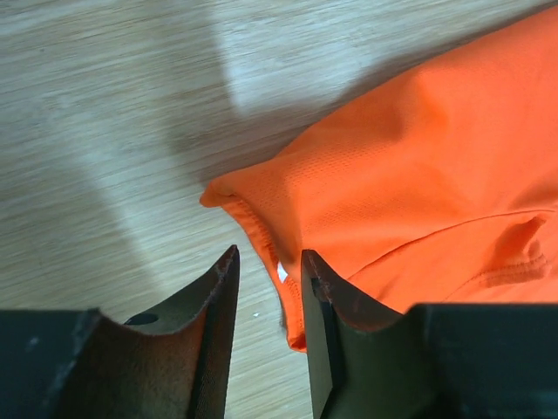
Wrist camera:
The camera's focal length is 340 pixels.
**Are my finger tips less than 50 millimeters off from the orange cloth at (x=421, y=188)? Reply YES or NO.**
NO.

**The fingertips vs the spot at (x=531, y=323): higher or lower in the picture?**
Higher.

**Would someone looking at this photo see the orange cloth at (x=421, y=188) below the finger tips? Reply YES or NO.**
NO.

